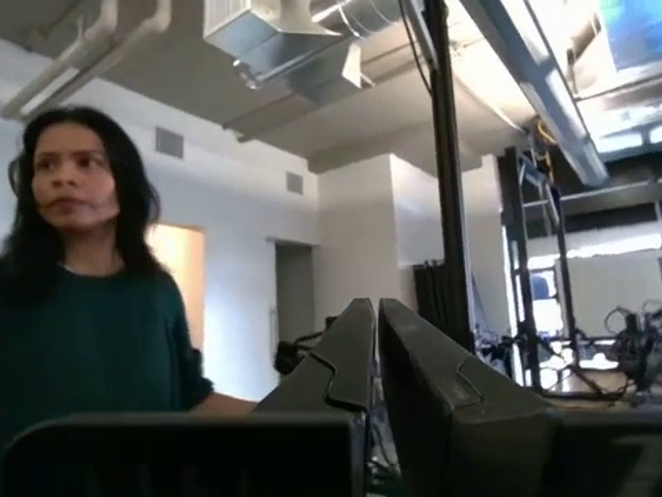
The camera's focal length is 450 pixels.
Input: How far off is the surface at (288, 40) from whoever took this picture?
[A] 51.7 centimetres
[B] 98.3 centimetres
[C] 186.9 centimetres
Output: C
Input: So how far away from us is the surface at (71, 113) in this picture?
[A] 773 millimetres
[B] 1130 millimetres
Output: A
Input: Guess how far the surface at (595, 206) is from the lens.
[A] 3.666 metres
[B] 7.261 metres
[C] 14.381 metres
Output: A
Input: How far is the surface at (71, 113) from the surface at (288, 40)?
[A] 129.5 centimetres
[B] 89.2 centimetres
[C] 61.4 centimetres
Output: A
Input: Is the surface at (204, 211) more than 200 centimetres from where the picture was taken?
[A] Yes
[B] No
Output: A
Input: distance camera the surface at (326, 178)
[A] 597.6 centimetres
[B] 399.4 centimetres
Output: B
